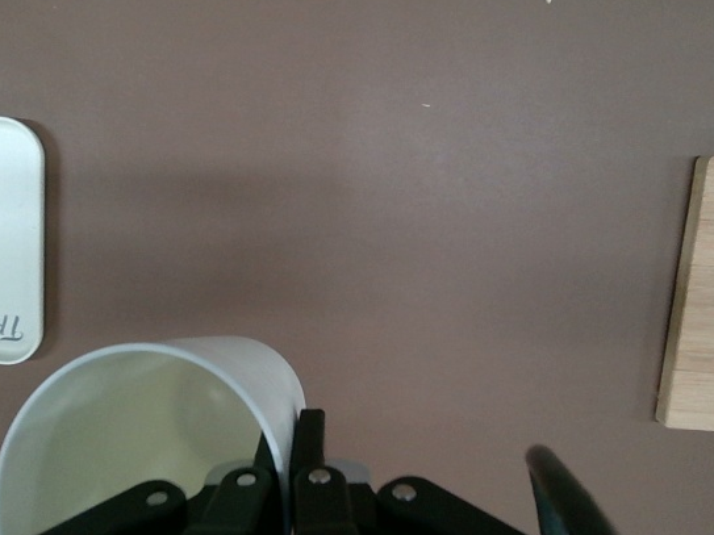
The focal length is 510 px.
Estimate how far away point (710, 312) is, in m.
0.428
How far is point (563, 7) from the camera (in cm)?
40.7
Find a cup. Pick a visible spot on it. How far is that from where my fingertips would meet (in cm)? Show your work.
Where the fingertips would meet: at (294, 435), depth: about 16.4 cm
Cup: at (133, 413), depth: about 18.9 cm
Forward = object depth - fingertip depth = 18.9 - 16.4 = 2.5 cm
Right of the fingertips: about -6.2 cm
Down from the fingertips: about 0.1 cm
Straight-line distance = sqrt(forward^2 + right^2 + down^2) = sqrt(2.5^2 + (-6.2)^2 + 0.1^2) = 6.7 cm
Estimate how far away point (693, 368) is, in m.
0.436
